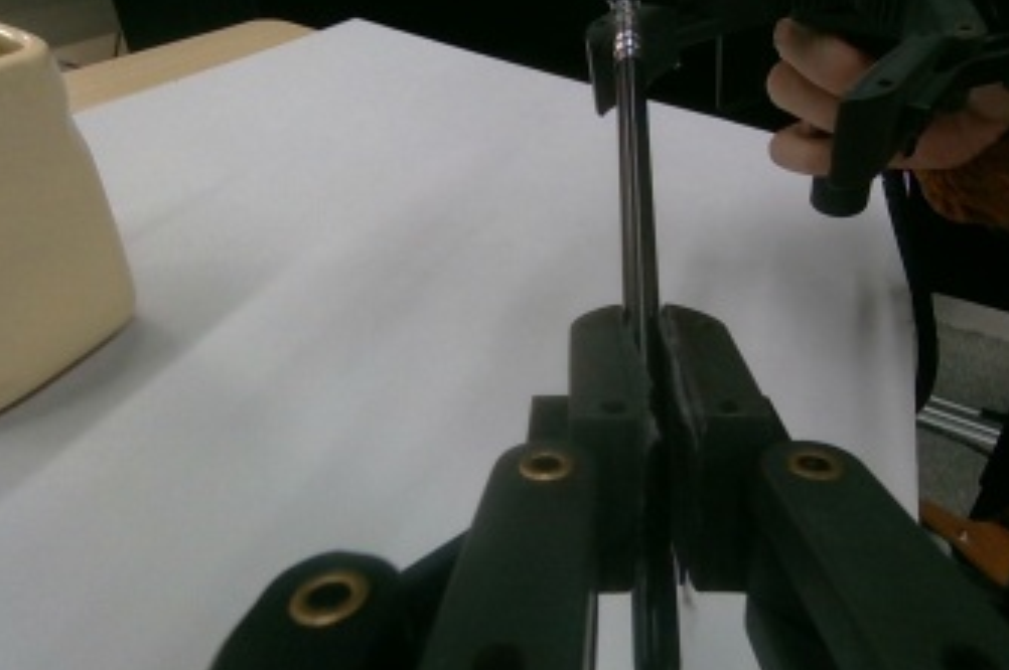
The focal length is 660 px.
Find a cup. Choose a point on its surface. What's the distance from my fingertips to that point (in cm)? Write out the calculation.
Where the fingertips would meet: pixel (640, 358), depth ≈ 11.2 cm
Cup: pixel (34, 273), depth ≈ 21.0 cm
Ahead = object depth - fingertip depth = 21.0 - 11.2 = 9.8 cm
Right of the fingertips ≈ -18.7 cm
Down from the fingertips ≈ -2.2 cm
Distance = √(ahead² + right² + down²) = √(9.8² + (-18.7)² + (-2.2)²) = 21.2 cm
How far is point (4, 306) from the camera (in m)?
0.205
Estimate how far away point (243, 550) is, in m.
0.199
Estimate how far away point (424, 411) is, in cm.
25.2
